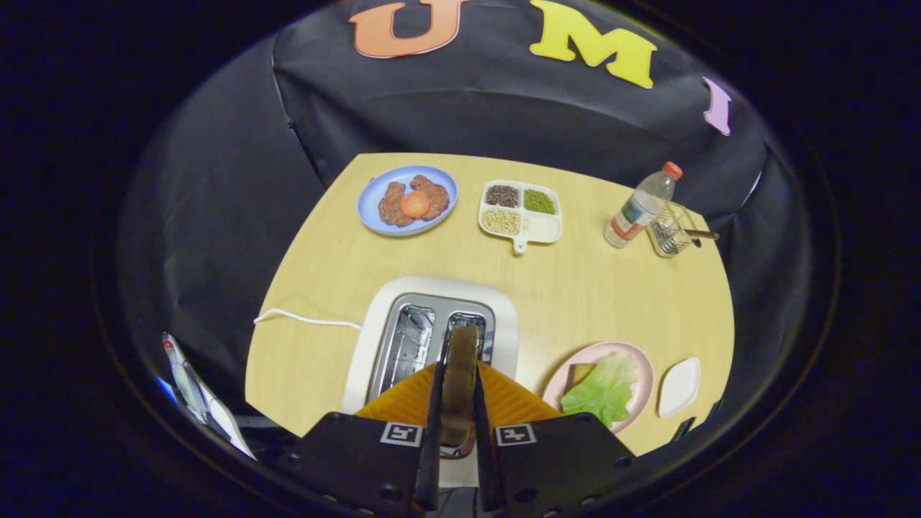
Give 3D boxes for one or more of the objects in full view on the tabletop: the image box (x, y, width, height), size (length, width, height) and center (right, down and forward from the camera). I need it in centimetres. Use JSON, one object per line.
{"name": "blue plate", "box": [357, 165, 101, 71], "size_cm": [20.5, 19.7, 3.4], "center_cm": [-10.7, -14.0, 44.4]}

